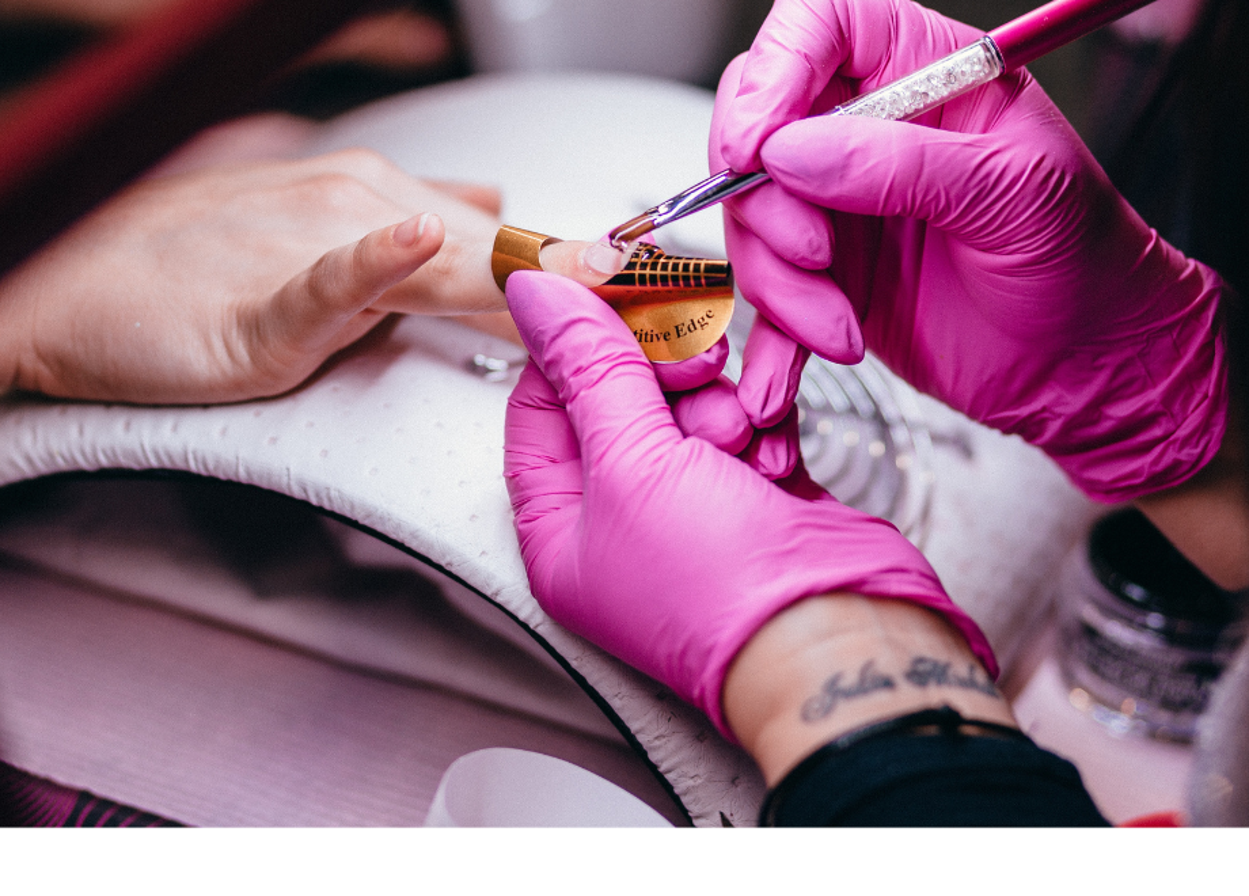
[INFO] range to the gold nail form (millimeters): 233
